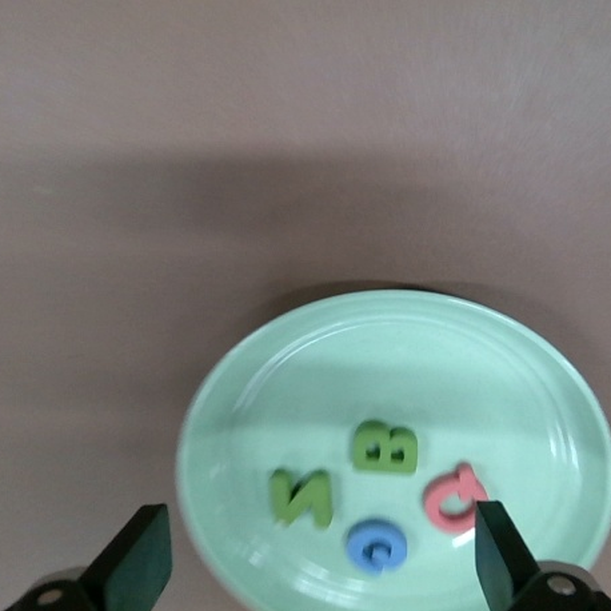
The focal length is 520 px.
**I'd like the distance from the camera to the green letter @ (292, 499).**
Somewhere near 26.3 cm.

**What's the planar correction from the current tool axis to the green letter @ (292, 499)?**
Move 2.1 cm left and 4.2 cm down.

